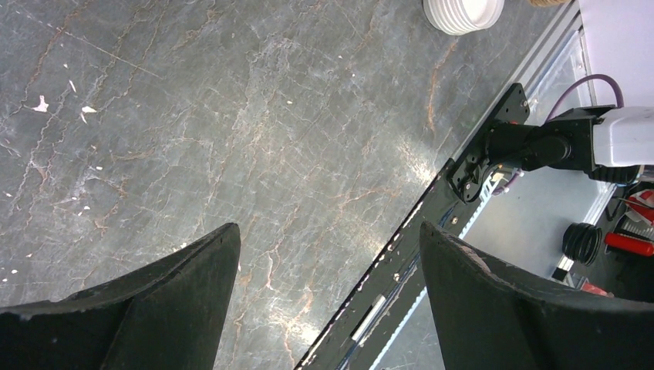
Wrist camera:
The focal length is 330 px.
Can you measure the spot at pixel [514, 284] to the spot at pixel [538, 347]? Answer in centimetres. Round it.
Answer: About 2 centimetres.
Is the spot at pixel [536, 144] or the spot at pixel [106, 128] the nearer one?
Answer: The spot at pixel [106, 128].
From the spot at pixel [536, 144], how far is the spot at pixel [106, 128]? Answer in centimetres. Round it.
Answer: About 46 centimetres.
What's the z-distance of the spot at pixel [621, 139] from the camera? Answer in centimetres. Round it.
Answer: About 36 centimetres.
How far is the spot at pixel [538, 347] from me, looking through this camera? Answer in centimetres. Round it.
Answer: About 6 centimetres.
